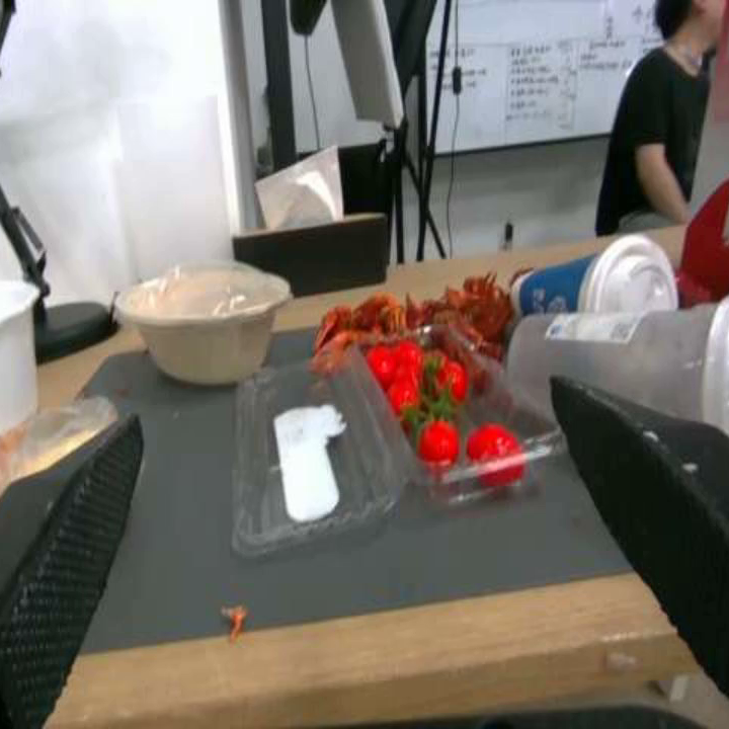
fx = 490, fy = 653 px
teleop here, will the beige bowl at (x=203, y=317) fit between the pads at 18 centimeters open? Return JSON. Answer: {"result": true}
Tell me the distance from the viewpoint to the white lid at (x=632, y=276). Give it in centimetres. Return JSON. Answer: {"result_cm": 38.0}
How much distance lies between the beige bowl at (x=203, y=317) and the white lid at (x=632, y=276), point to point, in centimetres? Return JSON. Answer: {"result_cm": 35.2}
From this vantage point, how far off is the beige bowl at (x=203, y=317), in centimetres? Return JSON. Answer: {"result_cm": 44.3}
